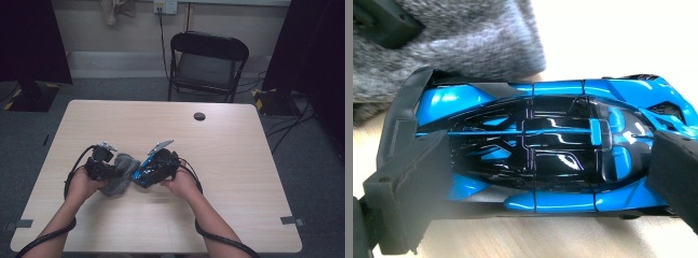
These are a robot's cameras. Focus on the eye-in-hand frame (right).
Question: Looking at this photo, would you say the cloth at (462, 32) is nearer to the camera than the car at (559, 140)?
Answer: no

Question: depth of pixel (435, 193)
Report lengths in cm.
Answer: 7.2 cm

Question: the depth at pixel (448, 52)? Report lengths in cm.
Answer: 11.4 cm

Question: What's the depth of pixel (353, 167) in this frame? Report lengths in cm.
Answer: 13.0 cm

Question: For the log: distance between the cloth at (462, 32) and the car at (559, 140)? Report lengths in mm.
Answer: 71 mm

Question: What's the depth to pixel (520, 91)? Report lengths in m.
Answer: 0.111 m

